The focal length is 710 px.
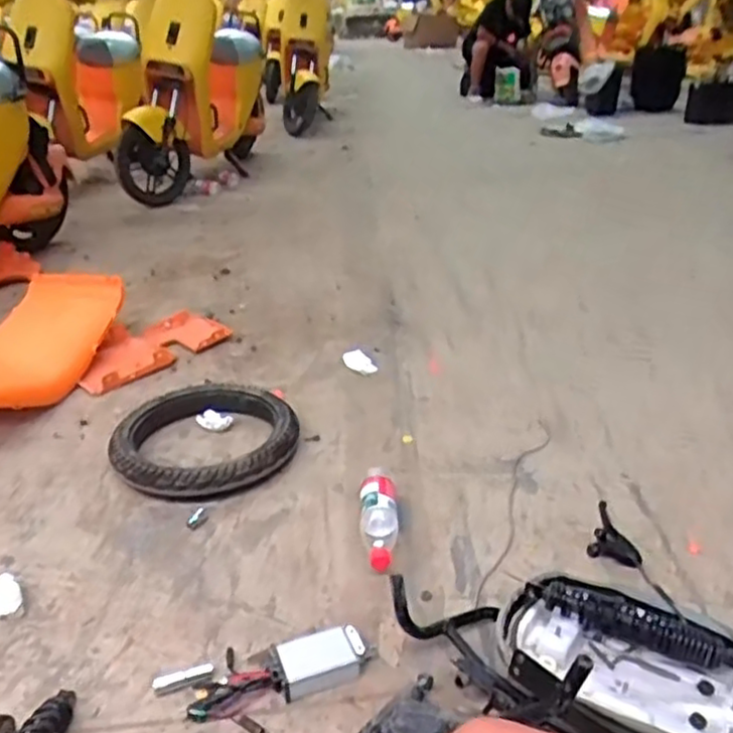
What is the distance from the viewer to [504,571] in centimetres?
115.5

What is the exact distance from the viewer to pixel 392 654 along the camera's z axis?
1021 millimetres

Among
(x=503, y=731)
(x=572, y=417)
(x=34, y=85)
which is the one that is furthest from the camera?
(x=34, y=85)

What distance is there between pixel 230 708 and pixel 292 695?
0.083 metres

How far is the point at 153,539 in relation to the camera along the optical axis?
1.226 m

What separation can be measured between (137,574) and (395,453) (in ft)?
1.812

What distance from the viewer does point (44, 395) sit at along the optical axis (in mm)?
1548

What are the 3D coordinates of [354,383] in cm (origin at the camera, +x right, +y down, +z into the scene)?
(-2.8, 4.0, 169.0)

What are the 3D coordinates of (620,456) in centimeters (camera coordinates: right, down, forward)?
(50.4, 17.9, 140.0)

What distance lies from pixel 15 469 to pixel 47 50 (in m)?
1.763

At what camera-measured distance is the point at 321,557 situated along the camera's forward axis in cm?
121.1

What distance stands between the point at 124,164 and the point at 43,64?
42.3 centimetres

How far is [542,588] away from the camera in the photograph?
3.331 feet

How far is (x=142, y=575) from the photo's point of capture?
1.155m

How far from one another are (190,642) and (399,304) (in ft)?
3.874

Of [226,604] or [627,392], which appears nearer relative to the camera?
[226,604]

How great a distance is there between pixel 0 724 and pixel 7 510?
35.68 inches

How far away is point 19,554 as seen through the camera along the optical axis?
120.0cm

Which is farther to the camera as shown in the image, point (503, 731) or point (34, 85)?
point (34, 85)

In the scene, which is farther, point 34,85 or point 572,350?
point 34,85

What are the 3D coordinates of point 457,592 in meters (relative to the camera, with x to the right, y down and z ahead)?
(0.145, 0.361, 1.127)

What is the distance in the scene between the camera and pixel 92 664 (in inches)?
39.55

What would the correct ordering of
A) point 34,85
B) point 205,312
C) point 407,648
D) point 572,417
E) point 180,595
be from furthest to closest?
point 34,85 > point 205,312 > point 572,417 > point 180,595 > point 407,648
